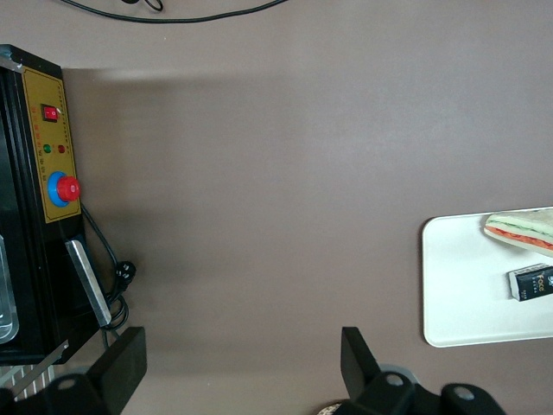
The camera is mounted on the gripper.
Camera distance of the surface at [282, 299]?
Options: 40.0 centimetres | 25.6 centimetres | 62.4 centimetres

62.4 centimetres

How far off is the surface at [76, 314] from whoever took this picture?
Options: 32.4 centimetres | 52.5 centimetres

52.5 centimetres

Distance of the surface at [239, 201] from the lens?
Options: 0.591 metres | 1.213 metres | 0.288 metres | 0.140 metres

0.591 metres

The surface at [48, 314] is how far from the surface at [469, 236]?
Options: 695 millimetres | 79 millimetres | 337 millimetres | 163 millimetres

695 millimetres

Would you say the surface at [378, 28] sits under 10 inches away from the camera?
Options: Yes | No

No

